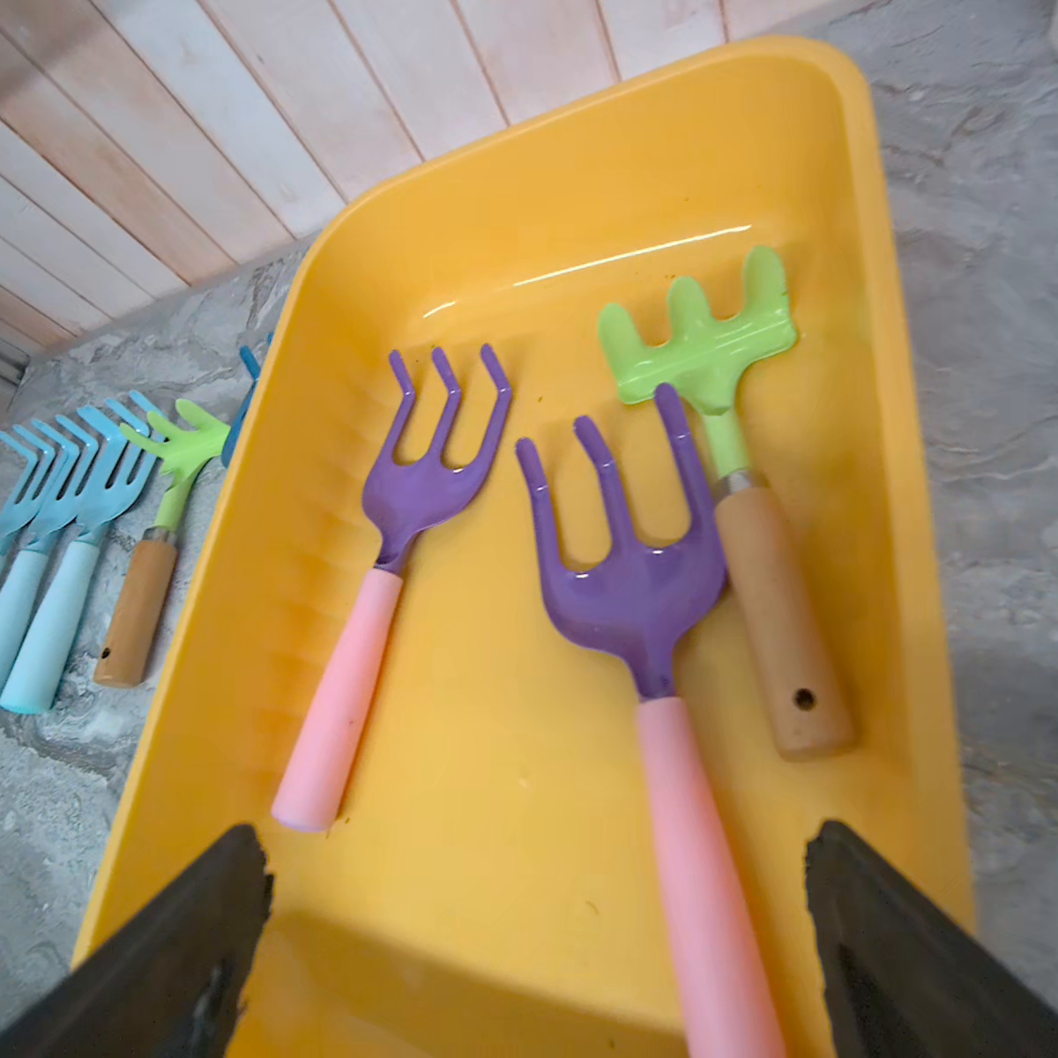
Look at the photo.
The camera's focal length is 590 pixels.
Operator: What does the wooden handle seen at column 789, row 651 measure across, in cm? Tell me briefly.
Robot: roughly 2.0 cm
